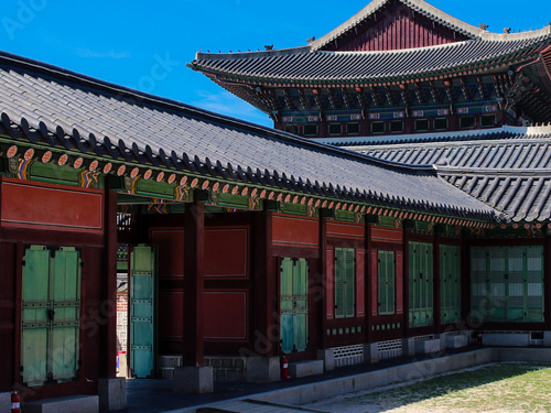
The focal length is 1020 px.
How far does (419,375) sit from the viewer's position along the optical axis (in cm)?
1942

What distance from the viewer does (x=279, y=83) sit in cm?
3625

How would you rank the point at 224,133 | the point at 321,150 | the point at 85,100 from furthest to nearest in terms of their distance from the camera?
the point at 321,150 → the point at 224,133 → the point at 85,100

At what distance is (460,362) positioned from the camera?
2160cm

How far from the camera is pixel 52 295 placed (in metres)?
12.7

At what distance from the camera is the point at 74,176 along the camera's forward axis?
12784 mm

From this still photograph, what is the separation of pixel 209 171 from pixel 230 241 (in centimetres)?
375

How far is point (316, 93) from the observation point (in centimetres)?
3638

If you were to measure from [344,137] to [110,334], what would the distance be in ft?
80.3

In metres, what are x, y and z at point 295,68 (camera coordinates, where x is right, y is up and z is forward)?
(0.74, 5.01, 37.12)

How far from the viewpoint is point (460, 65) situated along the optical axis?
108ft

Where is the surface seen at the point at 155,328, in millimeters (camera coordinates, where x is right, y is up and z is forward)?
(-2003, -2056, 17588)

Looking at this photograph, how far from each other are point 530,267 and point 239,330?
32.7ft

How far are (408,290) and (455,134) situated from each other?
45.3 feet

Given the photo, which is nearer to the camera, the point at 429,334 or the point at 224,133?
the point at 224,133

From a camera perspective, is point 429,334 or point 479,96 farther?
point 479,96

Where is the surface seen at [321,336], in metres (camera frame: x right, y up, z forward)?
(0.81, -2.29, 18.19)

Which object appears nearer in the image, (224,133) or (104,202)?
(104,202)

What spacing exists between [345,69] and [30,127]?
2677cm

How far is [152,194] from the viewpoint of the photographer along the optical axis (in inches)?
555

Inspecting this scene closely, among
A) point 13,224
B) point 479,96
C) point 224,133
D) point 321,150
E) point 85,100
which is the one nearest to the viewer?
point 13,224

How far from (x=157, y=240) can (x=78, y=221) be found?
4773 mm

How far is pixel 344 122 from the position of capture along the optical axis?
3701 centimetres
